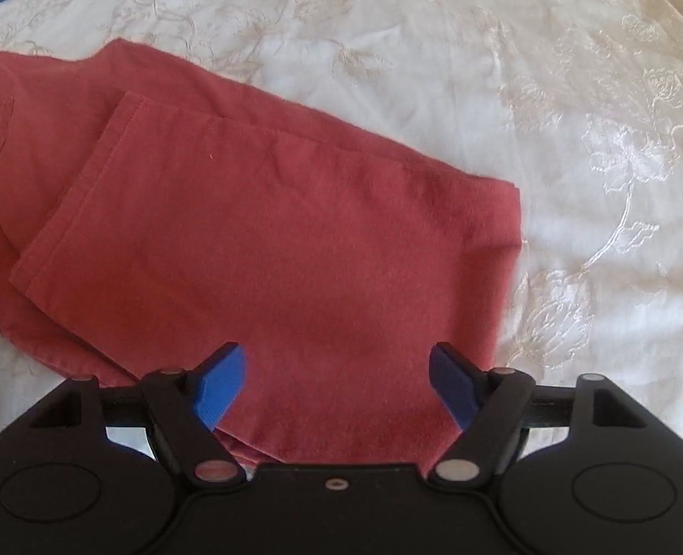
depth from camera for the spot at <219, 335>
No need to be exact. Tell me briefly.

Somewhere near 19 centimeters.

So how far away from us is the spot at <80, 207> in this picture? No need to be exact. Tell me briefly.

Roughly 21 centimeters.

Range to the spot at <605, 352>? No need to be exact. Answer in a sentence.

It's 19 centimeters away.

